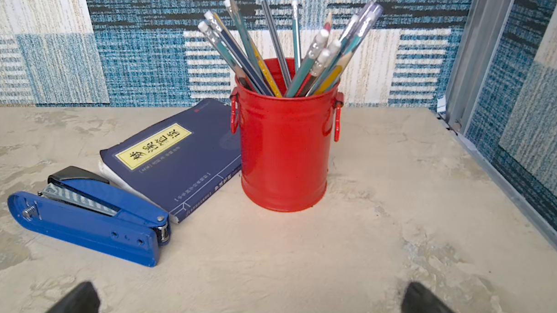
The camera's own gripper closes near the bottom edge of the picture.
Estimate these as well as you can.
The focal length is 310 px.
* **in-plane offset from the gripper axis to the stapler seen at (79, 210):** left by 14.2 cm, down by 8.7 cm
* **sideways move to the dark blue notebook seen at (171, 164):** left by 8.6 cm
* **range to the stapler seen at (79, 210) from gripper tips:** 22.1 cm
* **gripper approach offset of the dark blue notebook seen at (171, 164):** 23.4 cm
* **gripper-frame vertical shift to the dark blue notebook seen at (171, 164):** down by 10.2 cm
